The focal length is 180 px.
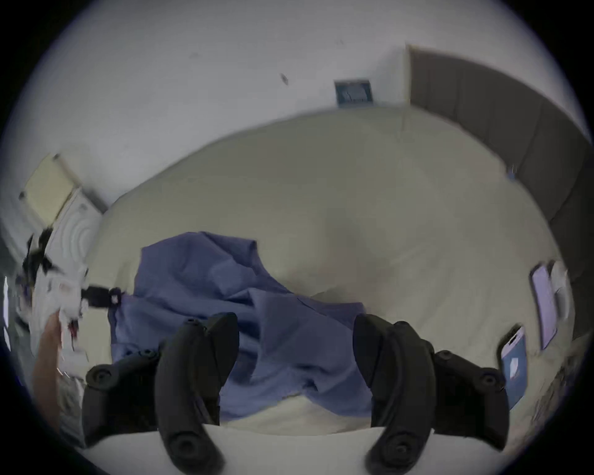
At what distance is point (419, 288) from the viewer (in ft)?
0.605

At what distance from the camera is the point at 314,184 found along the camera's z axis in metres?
0.330

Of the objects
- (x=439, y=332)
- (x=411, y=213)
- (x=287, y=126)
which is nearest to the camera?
(x=439, y=332)

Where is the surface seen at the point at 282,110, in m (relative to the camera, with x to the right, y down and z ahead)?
(-0.067, -0.589, 0.675)

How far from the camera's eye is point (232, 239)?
290 millimetres

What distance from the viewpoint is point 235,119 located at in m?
0.675

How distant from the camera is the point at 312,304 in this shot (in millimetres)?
204

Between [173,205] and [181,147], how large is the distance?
53.3 cm

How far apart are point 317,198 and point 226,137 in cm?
63.2

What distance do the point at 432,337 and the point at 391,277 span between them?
0.321ft

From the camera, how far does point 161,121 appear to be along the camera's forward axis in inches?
22.85

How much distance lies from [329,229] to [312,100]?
0.729 m

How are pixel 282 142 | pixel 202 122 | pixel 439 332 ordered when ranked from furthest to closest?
pixel 202 122, pixel 282 142, pixel 439 332

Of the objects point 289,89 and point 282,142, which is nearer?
point 282,142

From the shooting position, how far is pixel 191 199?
42.3 centimetres

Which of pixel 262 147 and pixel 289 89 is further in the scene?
pixel 289 89

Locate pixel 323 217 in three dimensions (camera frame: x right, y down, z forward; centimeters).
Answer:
(4.2, -3.2, 28.0)

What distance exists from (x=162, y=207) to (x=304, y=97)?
2.425ft

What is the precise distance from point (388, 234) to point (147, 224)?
2.140ft

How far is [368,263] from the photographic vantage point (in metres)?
0.221

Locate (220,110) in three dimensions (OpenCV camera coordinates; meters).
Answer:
(-0.354, -0.590, 0.626)

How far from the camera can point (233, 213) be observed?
0.340 m

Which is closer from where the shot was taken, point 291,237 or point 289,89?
point 291,237
